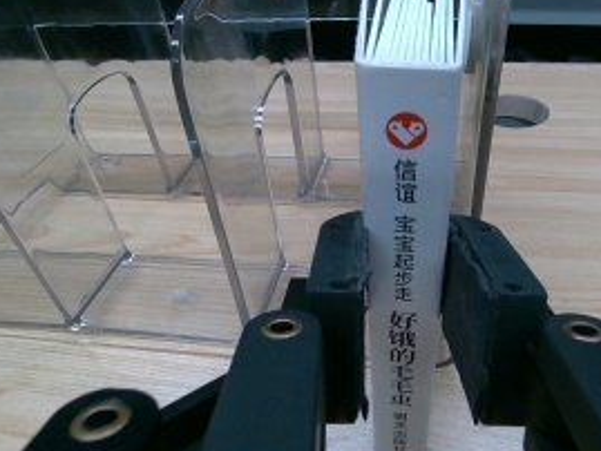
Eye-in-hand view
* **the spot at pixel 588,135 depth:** 28.8 centimetres.
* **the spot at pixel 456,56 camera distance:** 7.2 centimetres.
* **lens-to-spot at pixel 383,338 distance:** 10.5 centimetres.
